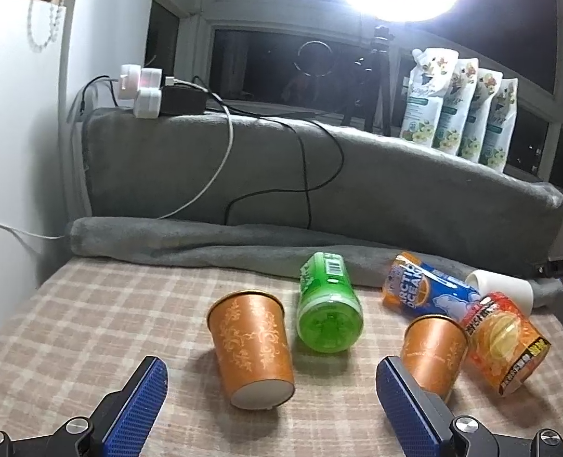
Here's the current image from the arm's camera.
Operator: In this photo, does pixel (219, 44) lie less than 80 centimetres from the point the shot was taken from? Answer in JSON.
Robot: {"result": false}
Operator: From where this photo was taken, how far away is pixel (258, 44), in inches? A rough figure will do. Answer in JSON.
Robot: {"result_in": 42}
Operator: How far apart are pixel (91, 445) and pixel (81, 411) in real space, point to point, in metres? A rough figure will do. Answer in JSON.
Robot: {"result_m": 0.20}
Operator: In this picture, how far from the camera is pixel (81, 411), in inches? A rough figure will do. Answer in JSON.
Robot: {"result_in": 7}
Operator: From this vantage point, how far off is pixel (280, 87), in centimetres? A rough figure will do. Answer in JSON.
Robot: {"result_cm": 113}
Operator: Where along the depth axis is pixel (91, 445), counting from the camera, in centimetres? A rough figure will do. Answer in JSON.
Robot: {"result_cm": 6}
